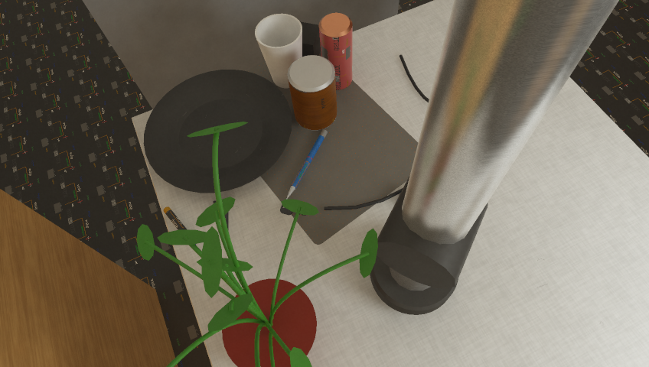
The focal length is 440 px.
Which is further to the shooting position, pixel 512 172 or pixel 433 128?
pixel 512 172

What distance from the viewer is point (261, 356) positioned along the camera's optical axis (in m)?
0.504

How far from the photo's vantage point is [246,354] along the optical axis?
19.90 inches

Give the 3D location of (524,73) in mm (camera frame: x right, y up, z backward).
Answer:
(97, 54, -216)

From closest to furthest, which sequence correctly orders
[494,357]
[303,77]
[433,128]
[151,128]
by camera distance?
1. [433,128]
2. [494,357]
3. [303,77]
4. [151,128]

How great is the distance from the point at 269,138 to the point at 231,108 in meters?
0.102

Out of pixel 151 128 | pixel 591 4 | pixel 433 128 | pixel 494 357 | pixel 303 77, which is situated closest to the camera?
pixel 591 4

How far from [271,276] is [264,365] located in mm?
165

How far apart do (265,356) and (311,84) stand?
1.272ft

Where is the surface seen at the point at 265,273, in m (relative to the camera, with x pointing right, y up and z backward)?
(-0.087, -0.132, -0.652)

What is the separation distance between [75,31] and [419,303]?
212.5cm

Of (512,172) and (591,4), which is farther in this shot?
(512,172)

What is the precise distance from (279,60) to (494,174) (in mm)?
507

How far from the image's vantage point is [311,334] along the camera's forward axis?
51.2 cm

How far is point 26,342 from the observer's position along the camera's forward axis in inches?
27.52

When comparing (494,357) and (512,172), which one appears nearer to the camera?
(494,357)

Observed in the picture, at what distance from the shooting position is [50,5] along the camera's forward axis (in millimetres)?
2144

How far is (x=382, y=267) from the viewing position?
611 mm

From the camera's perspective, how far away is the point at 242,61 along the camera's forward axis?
120.7cm

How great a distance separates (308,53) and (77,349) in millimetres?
704

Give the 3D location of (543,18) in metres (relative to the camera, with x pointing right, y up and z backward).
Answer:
(0.093, 0.070, -0.188)

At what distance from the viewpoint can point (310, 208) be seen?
526 mm

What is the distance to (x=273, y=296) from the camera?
505 millimetres
